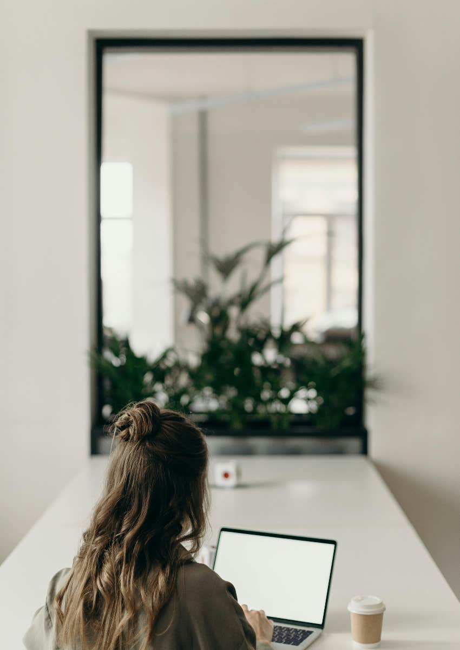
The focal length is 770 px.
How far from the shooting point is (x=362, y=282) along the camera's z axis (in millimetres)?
3256

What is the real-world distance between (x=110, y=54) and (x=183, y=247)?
86 centimetres

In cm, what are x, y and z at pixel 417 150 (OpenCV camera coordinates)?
(74, -69, 305)

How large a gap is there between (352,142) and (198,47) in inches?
30.0

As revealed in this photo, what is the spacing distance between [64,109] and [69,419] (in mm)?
1248

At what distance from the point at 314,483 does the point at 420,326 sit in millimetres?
827

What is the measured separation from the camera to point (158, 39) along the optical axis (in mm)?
3201

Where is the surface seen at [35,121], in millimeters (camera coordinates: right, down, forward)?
(-780, -817, 3090)

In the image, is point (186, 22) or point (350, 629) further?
point (186, 22)

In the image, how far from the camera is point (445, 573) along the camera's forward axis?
3.13 metres

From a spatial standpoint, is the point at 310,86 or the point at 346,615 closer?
the point at 346,615

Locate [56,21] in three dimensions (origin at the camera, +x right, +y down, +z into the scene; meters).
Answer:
(-0.69, -1.21, 3.06)

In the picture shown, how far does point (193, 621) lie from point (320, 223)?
2.41m

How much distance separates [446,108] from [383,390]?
114 centimetres

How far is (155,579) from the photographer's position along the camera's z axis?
117 centimetres

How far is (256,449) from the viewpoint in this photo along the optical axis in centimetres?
312

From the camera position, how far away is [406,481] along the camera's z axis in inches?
122

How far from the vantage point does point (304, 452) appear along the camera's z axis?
10.2ft

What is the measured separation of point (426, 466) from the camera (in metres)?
3.09

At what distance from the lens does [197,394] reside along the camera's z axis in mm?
3141

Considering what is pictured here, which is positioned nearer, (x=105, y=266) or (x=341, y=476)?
(x=341, y=476)

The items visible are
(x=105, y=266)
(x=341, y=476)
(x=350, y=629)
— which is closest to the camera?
(x=350, y=629)

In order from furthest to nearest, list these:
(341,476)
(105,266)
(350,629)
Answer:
(105,266) > (341,476) > (350,629)
